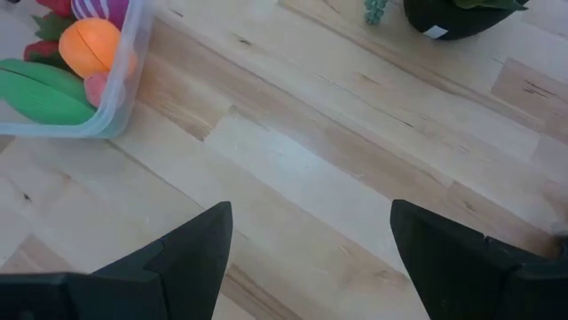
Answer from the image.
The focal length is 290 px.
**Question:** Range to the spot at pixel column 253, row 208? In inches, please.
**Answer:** 9.2 in.

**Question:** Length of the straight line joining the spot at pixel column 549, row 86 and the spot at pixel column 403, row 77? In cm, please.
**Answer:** 12.9 cm.

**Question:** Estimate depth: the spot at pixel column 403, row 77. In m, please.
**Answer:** 0.261 m.

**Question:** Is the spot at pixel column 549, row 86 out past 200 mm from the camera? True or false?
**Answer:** True.

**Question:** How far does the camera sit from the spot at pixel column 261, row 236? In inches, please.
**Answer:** 9.0 in.

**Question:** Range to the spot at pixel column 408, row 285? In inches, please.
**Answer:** 8.5 in.

